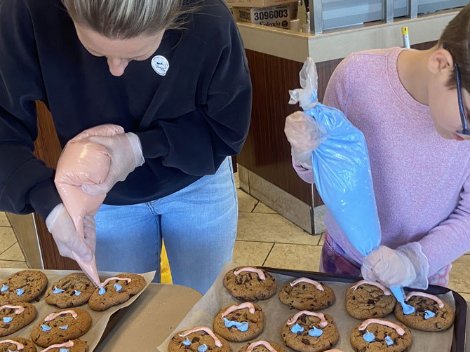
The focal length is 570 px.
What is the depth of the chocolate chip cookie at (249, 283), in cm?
116.8
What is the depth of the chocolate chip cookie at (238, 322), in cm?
109.0
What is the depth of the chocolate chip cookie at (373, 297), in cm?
110.4
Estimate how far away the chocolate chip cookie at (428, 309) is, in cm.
104.7
